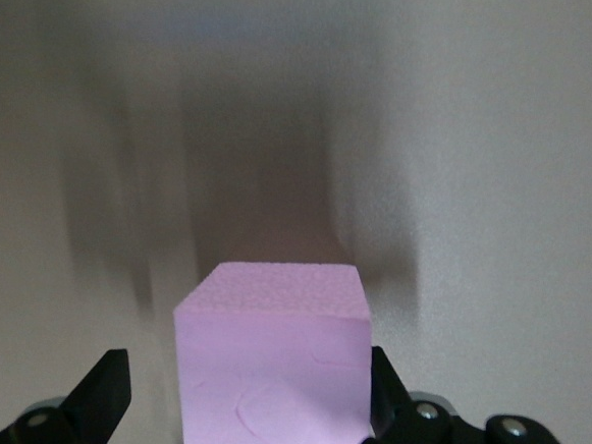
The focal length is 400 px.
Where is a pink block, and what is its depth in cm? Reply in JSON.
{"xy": [275, 344], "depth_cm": 11.5}
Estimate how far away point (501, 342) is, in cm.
16.5
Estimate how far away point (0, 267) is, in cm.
18.9
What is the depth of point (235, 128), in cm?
16.7
